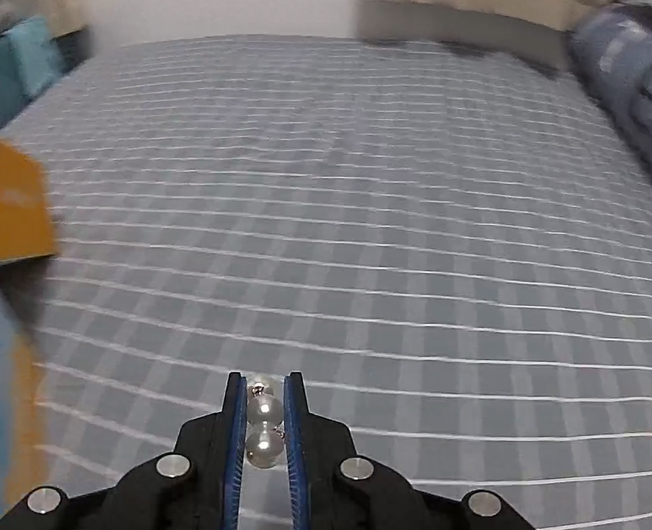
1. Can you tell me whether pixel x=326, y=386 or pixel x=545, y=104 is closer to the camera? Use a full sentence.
Between pixel x=545, y=104 and pixel x=326, y=386, the nearer to the camera turns out to be pixel x=326, y=386.
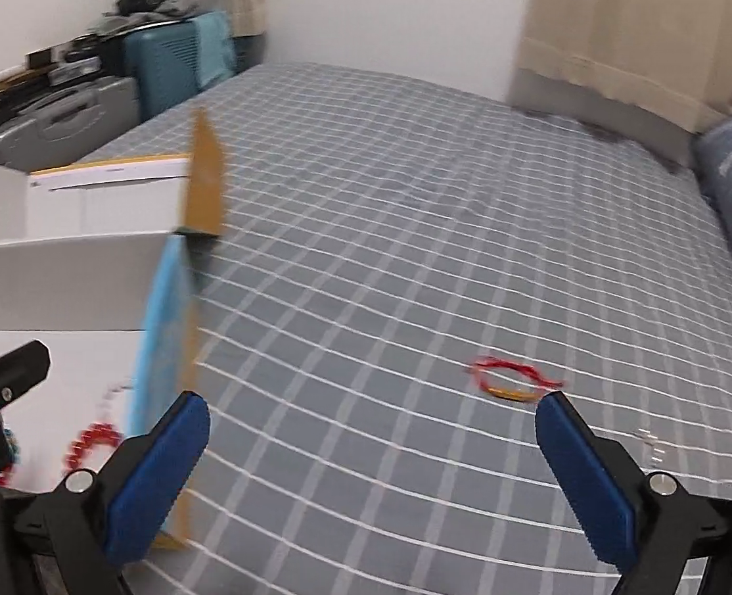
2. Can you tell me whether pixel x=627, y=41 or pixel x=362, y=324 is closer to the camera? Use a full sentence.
Between pixel x=362, y=324 and pixel x=627, y=41, the nearer to the camera turns out to be pixel x=362, y=324.
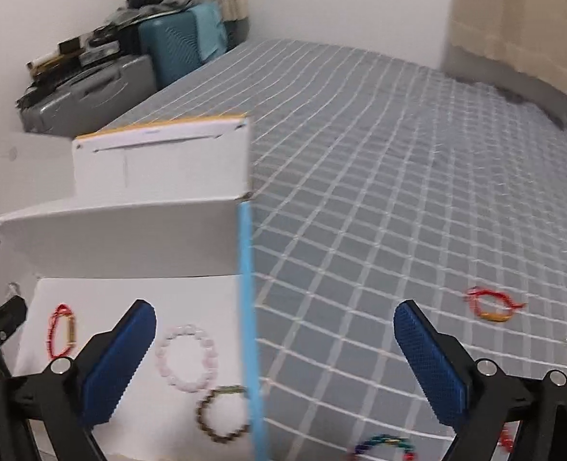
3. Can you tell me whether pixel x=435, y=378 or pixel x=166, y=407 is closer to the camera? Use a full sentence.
Between pixel x=166, y=407 and pixel x=435, y=378, the nearer to the camera turns out to be pixel x=435, y=378.
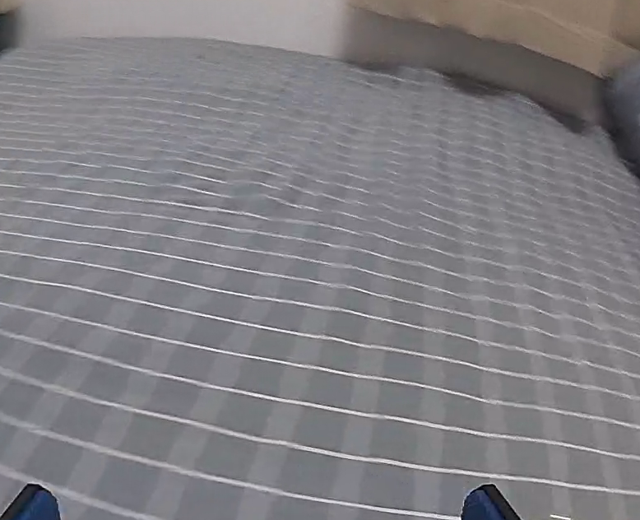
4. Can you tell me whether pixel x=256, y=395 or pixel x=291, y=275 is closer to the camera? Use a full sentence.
Between pixel x=291, y=275 and pixel x=256, y=395, the nearer to the camera turns out to be pixel x=256, y=395.
